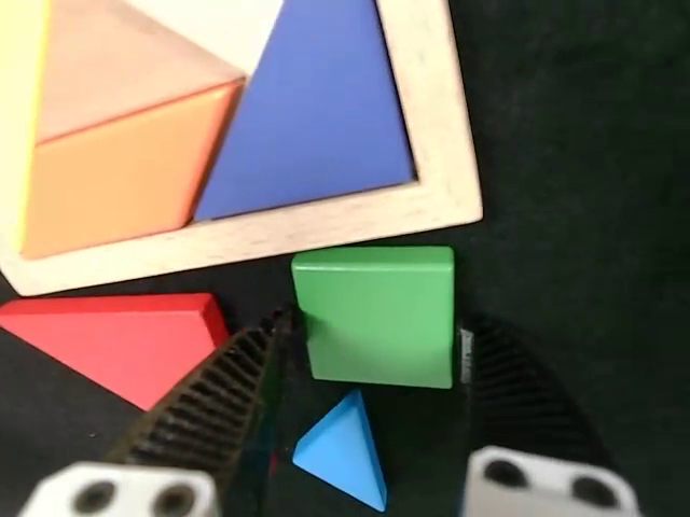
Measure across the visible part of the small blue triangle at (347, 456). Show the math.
Real span ≈ 2.8 cm
Edges: (299, 469), (376, 449)
Span in pixels = sqrt((376 - 299)^2 + (469 - 449)^2) = 80 px
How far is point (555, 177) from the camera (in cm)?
10.1
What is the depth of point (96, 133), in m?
0.115
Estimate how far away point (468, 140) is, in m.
0.098
